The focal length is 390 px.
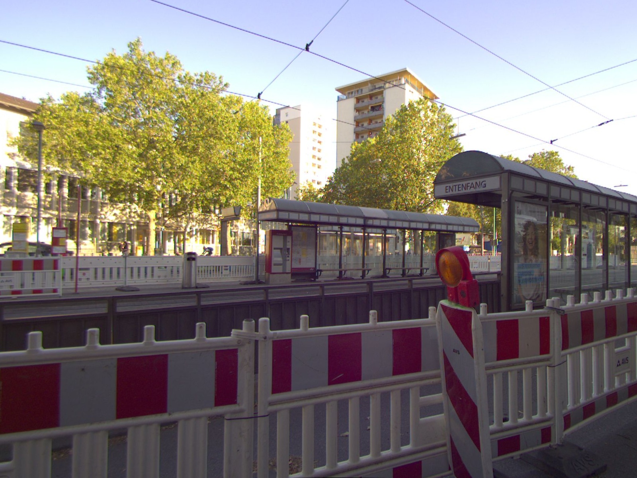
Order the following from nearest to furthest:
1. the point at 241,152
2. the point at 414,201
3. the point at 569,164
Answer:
1. the point at 241,152
2. the point at 414,201
3. the point at 569,164

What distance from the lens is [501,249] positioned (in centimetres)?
650

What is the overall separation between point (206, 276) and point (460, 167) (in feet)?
32.7

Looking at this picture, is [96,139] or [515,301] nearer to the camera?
[515,301]

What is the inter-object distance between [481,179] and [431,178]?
1.12 m

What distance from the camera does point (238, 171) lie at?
33.8 metres

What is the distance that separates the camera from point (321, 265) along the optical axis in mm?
16136

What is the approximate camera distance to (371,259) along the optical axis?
1863cm

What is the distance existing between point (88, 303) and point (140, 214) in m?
35.4

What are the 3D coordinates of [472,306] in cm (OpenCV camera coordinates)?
(244, 103, 604)

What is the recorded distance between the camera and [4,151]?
3275cm

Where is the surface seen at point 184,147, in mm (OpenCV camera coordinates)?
(-10745, -7086, 32453)

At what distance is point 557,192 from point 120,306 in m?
9.83

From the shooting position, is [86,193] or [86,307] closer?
[86,307]

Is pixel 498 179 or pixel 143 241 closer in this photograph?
pixel 498 179

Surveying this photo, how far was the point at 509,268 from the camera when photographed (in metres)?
6.49

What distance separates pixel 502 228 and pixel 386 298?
9.25ft

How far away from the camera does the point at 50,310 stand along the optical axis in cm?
872

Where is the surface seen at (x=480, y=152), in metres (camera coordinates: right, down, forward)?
(2.92, -1.49, 6.91)

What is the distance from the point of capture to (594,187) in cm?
897

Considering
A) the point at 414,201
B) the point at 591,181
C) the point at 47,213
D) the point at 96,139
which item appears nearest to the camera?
the point at 591,181

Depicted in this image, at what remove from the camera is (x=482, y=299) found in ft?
20.5

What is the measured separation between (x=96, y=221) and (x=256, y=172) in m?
17.0
